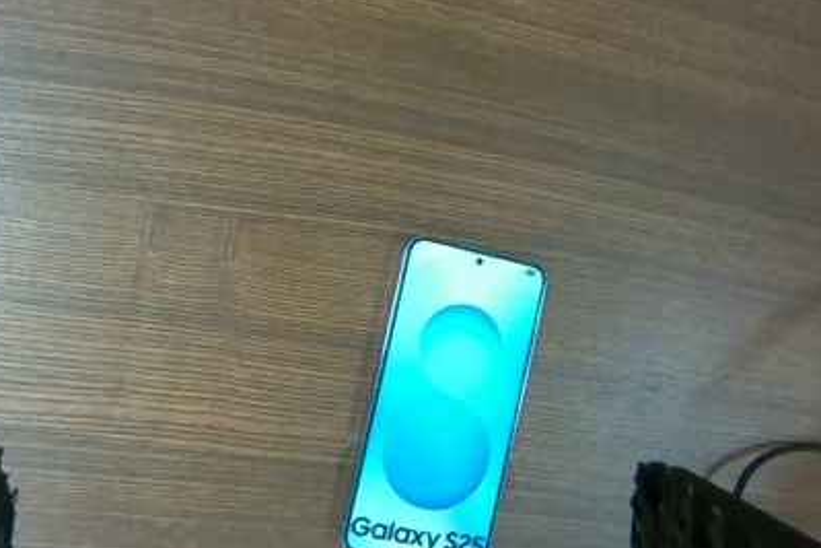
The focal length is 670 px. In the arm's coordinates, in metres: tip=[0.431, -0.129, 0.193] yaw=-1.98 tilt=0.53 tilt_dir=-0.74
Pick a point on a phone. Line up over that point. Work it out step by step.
Phone: pixel (463, 322)
Spot straight below the gripper: (244, 355)
Offset right in the picture ≈ 0.100 m
Offset up in the picture ≈ 0.015 m
Picture right, in the arm's axes = (cos(yaw), sin(yaw)) = (cos(-1.98), sin(-1.98)) = (-0.398, -0.917)
Picture up, in the arm's axes = (-sin(yaw), cos(yaw)) = (0.917, -0.398)
Move = offset right × picture right + offset up × picture up = 0.100 × (-0.398, -0.917) + 0.015 × (0.917, -0.398) = (-0.026, -0.098) m
Goal = tip + move = (0.431, -0.129) + (-0.026, -0.098) = (0.405, -0.227) m
Distance to move = √((-0.026)² + (-0.098)²) = 0.101 m
Lined up before moving (within 0.02 m)? 0.101 ≥ 0.02, so no
